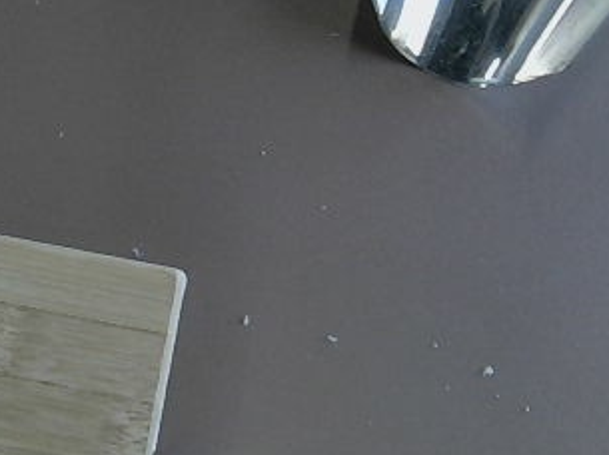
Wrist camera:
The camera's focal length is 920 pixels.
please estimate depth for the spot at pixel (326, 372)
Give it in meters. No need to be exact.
0.31m

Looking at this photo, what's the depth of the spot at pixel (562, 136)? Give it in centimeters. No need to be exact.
31cm

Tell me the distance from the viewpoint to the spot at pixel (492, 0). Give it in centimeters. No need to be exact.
29cm

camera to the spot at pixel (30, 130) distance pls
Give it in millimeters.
306mm

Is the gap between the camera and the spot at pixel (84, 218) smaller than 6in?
No

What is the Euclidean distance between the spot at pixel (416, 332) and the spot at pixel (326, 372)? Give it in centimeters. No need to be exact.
3cm

